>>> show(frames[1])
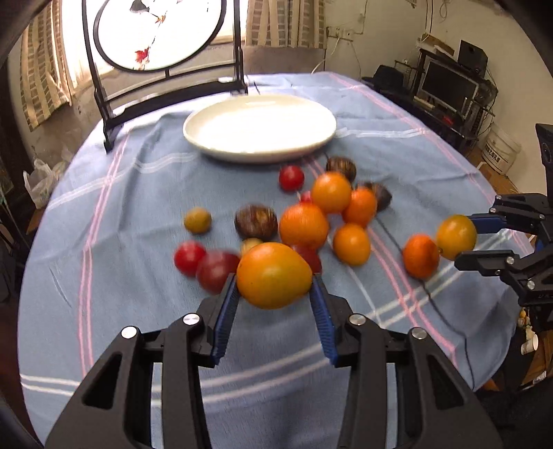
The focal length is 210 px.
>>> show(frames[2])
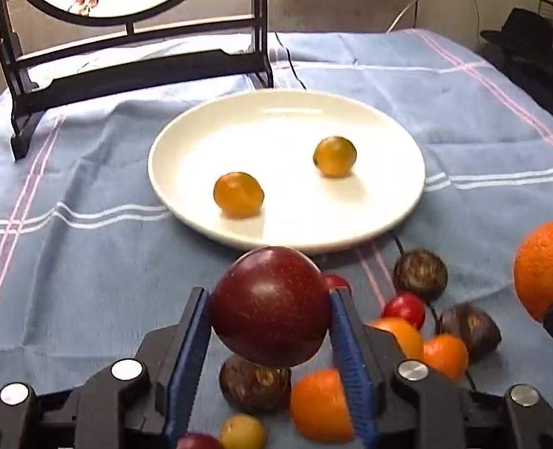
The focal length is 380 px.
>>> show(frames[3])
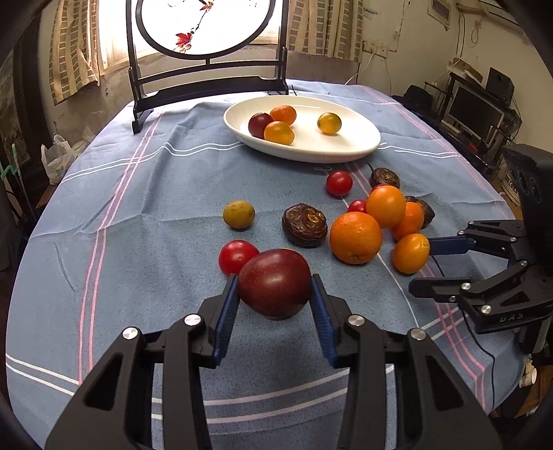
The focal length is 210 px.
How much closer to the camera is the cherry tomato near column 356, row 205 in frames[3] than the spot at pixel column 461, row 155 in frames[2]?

213 mm

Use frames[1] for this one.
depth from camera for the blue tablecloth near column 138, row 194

Around 247 mm

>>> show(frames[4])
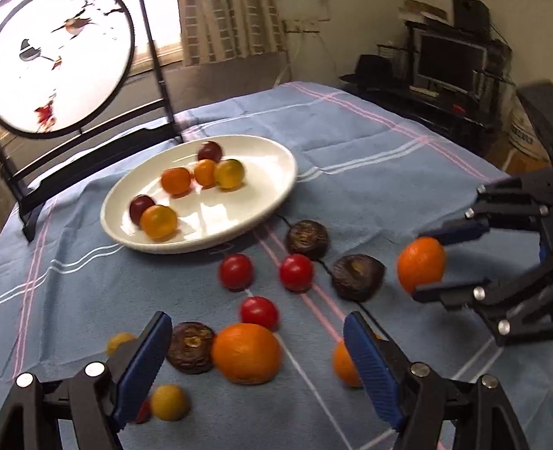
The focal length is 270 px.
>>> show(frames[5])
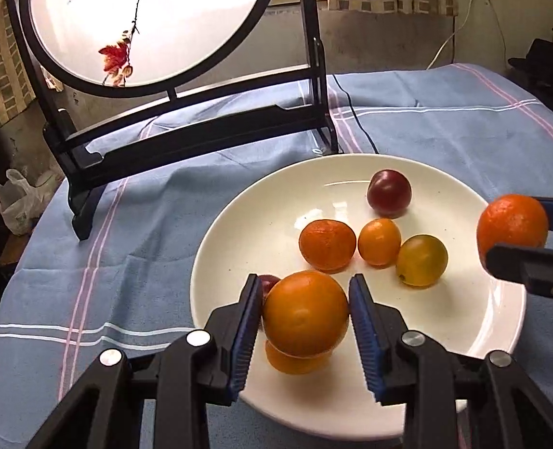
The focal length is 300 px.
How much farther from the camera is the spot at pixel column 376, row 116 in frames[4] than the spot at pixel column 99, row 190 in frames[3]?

282 mm

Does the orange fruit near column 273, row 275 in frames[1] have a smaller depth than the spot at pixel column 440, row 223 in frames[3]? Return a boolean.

True

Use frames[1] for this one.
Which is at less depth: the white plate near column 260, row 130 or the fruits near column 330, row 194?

The fruits

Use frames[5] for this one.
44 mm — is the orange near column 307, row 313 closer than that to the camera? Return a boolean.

False

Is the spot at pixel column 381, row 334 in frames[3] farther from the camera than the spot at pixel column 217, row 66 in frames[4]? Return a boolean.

False

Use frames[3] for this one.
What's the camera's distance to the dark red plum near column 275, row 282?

Around 99 mm

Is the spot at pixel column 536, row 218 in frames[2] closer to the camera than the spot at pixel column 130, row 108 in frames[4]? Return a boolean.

True

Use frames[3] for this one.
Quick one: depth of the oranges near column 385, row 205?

Around 162 mm

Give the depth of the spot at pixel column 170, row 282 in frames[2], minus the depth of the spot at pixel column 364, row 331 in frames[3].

208 mm

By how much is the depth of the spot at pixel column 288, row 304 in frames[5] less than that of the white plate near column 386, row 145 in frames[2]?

273 mm

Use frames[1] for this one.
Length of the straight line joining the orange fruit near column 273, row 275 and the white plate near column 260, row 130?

Around 307 mm

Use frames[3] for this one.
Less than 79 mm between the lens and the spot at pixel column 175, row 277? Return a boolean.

False

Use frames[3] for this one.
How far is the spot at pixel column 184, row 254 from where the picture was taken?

Around 172 mm

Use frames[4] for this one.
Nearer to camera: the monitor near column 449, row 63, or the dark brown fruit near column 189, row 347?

The dark brown fruit

